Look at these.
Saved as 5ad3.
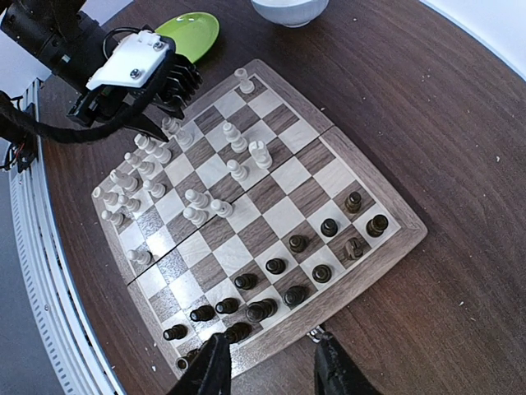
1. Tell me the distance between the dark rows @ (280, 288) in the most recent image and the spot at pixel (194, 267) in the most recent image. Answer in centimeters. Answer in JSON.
{"value_cm": 8.8}
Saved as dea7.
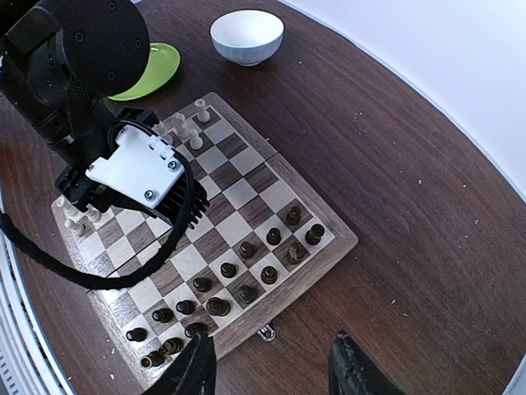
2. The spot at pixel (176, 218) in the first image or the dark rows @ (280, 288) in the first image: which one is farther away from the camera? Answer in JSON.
{"value": "spot at pixel (176, 218) in the first image"}
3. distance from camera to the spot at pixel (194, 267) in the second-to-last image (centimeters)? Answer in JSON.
{"value_cm": 26.6}
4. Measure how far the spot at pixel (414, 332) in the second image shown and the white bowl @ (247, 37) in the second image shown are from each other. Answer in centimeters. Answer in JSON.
{"value_cm": 51.9}
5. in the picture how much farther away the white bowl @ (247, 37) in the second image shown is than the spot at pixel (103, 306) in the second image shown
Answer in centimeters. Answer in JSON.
{"value_cm": 18.4}
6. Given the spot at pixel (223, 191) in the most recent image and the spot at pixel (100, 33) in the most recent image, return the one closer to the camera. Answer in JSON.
{"value": "spot at pixel (100, 33) in the most recent image"}
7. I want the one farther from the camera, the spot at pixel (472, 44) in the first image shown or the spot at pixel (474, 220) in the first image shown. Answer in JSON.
{"value": "spot at pixel (472, 44) in the first image shown"}
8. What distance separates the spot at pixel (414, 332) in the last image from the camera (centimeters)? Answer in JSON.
{"value_cm": 27.5}
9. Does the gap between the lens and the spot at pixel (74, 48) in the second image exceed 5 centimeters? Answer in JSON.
{"value": true}
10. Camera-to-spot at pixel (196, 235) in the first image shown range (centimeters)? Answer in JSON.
{"value_cm": 27.5}
